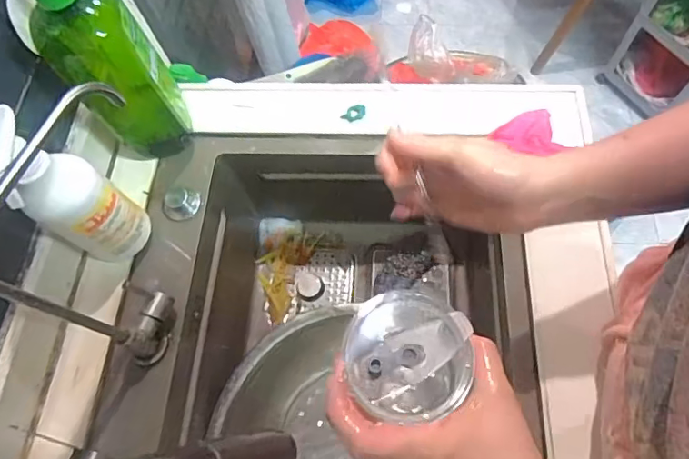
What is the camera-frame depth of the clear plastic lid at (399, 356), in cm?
33.9
